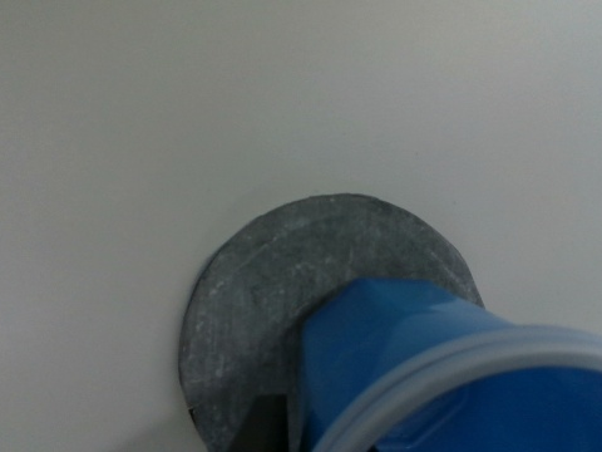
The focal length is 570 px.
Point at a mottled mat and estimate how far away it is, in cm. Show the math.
Position in the image: (289, 289)
Edge pixels: (187, 407), (420, 220)
Apparent size = sqrt((420 - 187)^2 + (407 - 220)^2) = 299 px
True size: about 8.1 cm
Depth = focal length * true size / apparent size = 570 * 8.1 / 299 = 15.4 cm
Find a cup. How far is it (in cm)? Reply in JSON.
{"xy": [438, 365], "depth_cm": 15.4}
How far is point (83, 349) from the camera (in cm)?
14.9
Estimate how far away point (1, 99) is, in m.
0.14
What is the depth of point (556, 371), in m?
0.17
